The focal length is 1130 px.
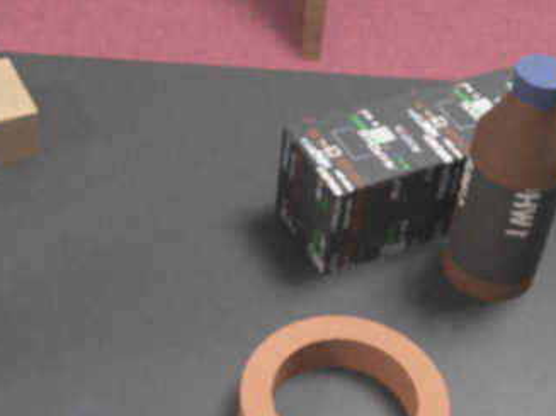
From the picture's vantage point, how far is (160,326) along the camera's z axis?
64.0 cm

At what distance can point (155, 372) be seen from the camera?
616 millimetres

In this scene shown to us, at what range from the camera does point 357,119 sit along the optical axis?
0.681 metres

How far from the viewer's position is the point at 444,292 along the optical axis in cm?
67.5

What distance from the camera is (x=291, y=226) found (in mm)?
701

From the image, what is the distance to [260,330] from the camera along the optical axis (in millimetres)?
643

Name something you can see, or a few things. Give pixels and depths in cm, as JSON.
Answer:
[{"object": "bottle", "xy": [512, 184], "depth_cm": 61.1}]

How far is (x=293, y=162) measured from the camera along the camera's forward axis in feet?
2.207
